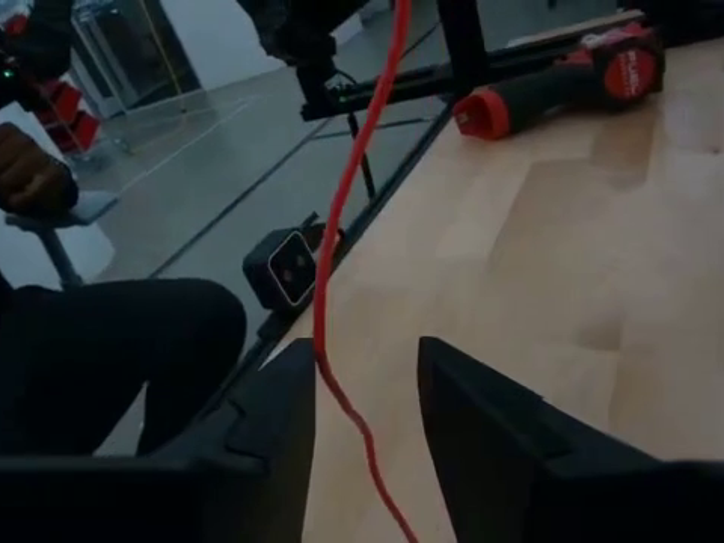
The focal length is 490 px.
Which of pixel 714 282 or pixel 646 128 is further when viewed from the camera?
pixel 646 128

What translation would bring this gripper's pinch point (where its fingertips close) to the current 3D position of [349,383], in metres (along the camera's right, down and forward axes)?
(-0.009, 0.047, 0.178)

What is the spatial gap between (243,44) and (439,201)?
5.22 m

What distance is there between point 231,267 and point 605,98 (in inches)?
73.70

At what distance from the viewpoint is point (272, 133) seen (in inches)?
143.17

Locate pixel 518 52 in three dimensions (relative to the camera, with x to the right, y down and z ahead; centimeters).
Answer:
(19.7, -27.9, 64.1)

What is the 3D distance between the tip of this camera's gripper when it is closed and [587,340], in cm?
18.8

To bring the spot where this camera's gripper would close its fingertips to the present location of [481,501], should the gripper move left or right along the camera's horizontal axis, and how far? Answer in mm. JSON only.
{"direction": "right", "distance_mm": 17}

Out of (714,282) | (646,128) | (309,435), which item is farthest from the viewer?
(646,128)

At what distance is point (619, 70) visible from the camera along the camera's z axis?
1.403 feet

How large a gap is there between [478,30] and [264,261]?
0.45 metres

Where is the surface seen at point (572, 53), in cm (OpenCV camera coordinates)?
(19.0, -19.9, 46.3)

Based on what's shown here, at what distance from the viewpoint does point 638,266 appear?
29.1 centimetres

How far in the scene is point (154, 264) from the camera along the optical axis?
7.969ft

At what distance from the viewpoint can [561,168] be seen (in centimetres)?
40.6

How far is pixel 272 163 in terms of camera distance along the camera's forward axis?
3098 millimetres

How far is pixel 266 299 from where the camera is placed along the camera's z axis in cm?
34.7

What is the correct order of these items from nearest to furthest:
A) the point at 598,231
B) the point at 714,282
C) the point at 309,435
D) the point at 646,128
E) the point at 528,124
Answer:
the point at 309,435 → the point at 714,282 → the point at 598,231 → the point at 646,128 → the point at 528,124

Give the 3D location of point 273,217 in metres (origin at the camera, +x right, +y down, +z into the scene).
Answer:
(-0.446, -0.267, 2.422)

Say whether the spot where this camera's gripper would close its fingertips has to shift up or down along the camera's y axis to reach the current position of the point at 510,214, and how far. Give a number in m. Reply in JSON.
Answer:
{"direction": "up", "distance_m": 0.061}

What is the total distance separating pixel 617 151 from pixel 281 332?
29.5 cm

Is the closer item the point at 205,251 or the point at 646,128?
the point at 646,128

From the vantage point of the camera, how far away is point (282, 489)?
6.8 centimetres

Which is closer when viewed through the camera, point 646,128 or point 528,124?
point 646,128

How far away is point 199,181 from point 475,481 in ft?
11.42

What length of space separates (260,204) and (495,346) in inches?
96.54

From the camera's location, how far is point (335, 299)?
1.179 feet
